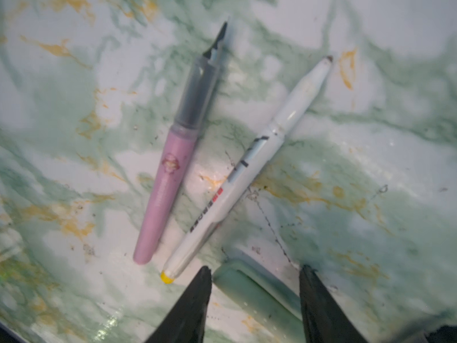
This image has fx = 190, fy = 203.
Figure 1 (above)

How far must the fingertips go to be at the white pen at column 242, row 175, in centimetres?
About 5.0 centimetres from the white pen at column 242, row 175.
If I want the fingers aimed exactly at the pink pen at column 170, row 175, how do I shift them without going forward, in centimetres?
3.8 centimetres left and 4.5 centimetres up to line up with the pink pen at column 170, row 175.
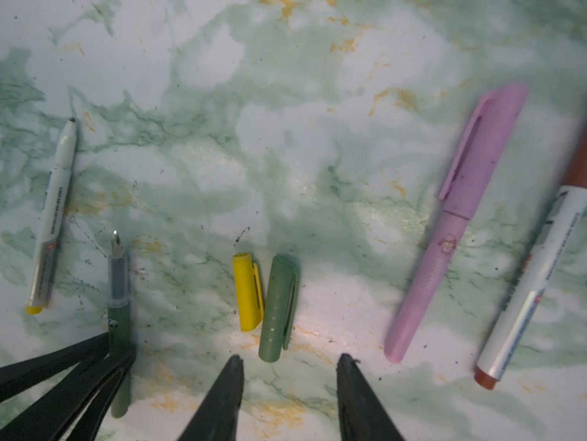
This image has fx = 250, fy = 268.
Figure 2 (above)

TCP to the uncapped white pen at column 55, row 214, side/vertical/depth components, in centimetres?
That's 15.0 centimetres left, 1.8 centimetres up and 8.9 centimetres forward.
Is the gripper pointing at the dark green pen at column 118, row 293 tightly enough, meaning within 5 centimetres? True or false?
False.
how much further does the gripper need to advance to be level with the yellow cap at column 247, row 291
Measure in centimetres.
About 5.2 centimetres, forward only.
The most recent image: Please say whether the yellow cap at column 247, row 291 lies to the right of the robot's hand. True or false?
False.
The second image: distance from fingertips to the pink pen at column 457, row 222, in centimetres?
About 9.8 centimetres straight-line.
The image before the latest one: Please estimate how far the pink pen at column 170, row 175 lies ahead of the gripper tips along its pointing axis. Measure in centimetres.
1.5 centimetres from the fingertips.
